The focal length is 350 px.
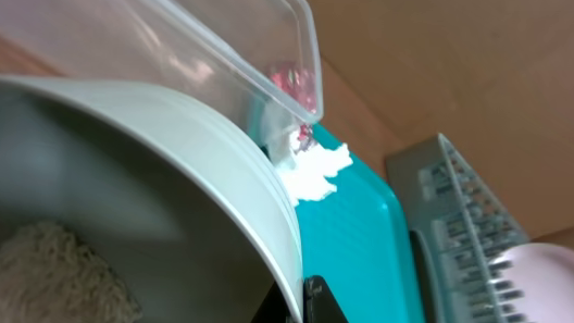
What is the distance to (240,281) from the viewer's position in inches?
4.87

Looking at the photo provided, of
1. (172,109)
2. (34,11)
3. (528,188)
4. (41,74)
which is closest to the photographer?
(172,109)

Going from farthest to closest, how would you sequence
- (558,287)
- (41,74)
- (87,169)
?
1. (558,287)
2. (41,74)
3. (87,169)

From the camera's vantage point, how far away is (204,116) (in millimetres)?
97

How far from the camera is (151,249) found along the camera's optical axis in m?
0.136

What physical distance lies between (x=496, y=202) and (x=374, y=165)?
346 mm

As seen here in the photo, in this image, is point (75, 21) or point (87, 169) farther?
point (75, 21)

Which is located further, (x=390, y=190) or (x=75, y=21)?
(x=390, y=190)

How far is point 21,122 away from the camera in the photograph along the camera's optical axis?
10.2 cm

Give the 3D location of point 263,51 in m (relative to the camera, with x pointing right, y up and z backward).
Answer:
(-0.025, 0.118, -0.381)

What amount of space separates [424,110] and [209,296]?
2.209 feet

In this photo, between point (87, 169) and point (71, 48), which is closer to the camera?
point (87, 169)

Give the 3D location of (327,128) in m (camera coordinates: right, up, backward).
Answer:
(0.059, 0.047, -0.511)

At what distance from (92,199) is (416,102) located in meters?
0.669

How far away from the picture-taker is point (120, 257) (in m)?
0.137

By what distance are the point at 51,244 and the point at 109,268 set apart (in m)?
0.022

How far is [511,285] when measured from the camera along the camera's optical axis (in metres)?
0.605

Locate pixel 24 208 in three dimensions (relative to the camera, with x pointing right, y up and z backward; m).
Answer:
(-0.090, -0.016, -0.124)

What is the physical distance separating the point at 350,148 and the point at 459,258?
0.215 metres

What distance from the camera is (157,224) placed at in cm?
13.2

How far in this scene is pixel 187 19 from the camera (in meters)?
0.199

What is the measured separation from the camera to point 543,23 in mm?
562

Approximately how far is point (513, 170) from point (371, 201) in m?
0.530
